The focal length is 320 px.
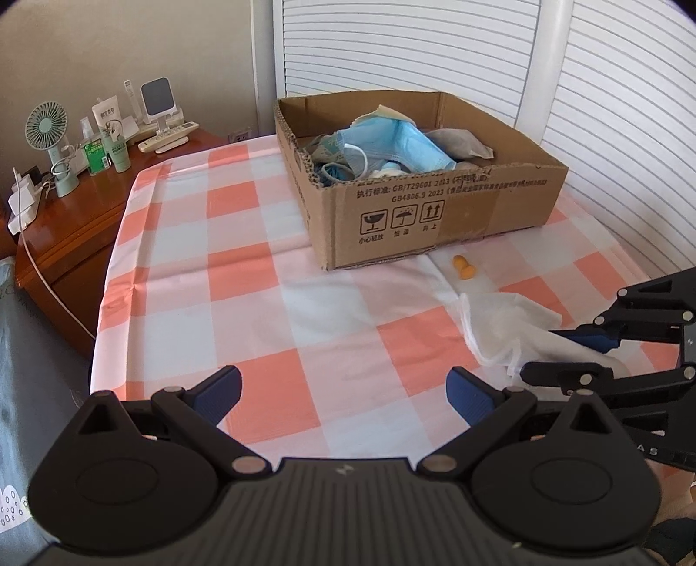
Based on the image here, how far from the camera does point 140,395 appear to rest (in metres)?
0.179

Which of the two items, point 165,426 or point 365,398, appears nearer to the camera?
point 165,426

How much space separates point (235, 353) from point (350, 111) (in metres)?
0.351

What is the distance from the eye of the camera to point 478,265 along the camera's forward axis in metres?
0.265

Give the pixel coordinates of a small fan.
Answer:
[47, 130]

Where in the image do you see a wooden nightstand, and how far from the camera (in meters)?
(79, 217), 0.411 meters

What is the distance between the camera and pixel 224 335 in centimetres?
21.6

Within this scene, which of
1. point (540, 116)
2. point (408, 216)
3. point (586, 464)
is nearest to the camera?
point (586, 464)

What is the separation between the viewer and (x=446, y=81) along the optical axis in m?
0.506

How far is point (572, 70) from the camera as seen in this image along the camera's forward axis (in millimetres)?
298

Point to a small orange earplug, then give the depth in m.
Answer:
(462, 265), 0.252 m

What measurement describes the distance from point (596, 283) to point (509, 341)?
0.562 ft

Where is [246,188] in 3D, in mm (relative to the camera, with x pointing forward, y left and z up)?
(337, 108, 116)

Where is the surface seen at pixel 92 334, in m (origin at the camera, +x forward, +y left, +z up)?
(0.495, 0.497, -0.082)

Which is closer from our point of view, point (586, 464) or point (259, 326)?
point (586, 464)

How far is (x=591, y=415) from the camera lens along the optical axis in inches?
2.74

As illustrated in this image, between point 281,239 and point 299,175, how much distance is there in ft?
0.201

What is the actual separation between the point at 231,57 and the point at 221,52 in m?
0.037

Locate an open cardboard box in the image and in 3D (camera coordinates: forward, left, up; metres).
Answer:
(434, 209), at (0.235, -0.069, 0.064)

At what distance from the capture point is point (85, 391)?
0.467m

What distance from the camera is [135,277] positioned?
24.0 centimetres
